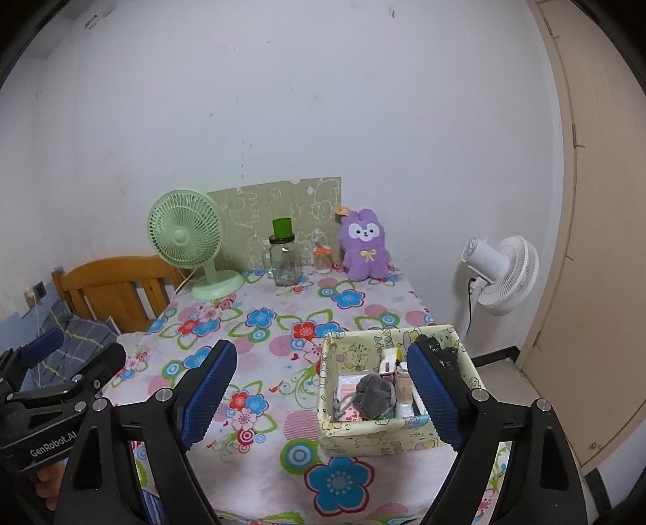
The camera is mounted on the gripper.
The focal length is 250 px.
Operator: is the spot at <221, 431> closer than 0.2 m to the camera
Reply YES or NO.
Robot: NO
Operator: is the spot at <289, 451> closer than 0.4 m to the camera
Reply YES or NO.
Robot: YES
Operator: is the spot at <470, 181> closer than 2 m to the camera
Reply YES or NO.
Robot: YES
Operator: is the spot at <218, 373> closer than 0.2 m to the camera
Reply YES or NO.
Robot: YES
